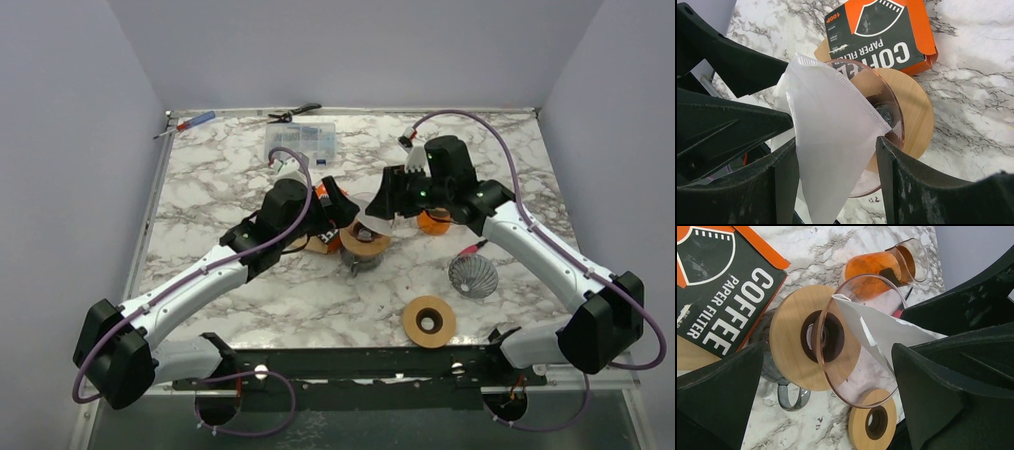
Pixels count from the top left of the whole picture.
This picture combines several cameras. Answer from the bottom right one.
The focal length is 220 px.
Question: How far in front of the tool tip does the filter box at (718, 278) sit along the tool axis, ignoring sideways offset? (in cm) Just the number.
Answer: 10.3

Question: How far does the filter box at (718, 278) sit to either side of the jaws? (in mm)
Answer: left 121

